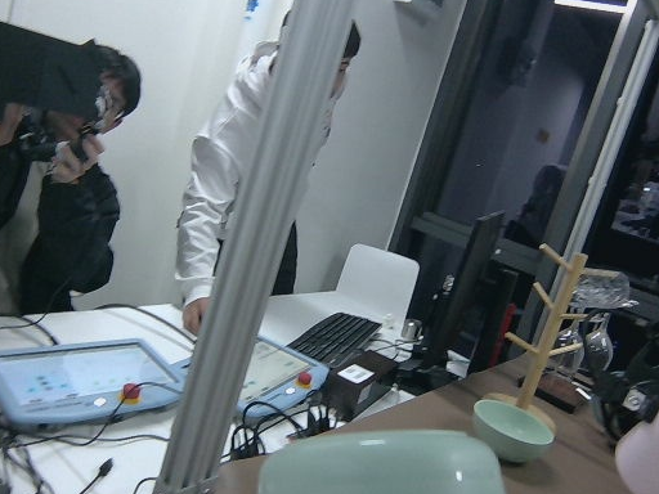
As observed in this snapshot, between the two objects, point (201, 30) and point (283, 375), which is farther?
point (201, 30)

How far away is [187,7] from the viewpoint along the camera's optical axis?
2690 mm

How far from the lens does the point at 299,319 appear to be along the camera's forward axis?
1.662m

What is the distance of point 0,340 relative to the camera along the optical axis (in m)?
1.088

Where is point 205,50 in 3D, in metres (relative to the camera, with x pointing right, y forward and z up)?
(-0.591, 2.846, 0.936)

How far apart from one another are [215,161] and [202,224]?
168 millimetres

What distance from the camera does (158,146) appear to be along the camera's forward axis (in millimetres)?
2845

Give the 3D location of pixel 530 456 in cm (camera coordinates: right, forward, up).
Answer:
(32.1, 95.6, -33.4)

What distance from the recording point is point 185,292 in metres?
1.385

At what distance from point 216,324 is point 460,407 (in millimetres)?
679

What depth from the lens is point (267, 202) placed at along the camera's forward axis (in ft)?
1.958

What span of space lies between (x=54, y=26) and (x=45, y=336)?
1.603 meters

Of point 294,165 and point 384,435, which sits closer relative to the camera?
point 384,435

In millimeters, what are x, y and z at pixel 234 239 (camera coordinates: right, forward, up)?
(-94, 598, 7)

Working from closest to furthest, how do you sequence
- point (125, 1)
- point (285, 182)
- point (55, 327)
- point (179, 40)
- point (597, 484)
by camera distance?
point (285, 182)
point (597, 484)
point (55, 327)
point (125, 1)
point (179, 40)

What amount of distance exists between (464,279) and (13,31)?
2.934 feet

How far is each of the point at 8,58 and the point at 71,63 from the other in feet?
0.337

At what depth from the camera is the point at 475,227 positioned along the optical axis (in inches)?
44.48

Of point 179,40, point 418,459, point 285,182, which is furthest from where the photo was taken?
point 179,40

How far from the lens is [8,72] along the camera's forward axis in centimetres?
95.5

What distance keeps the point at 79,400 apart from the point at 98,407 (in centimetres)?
3.2

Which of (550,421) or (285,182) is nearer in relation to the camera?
(285,182)

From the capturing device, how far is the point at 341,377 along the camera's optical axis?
1208mm
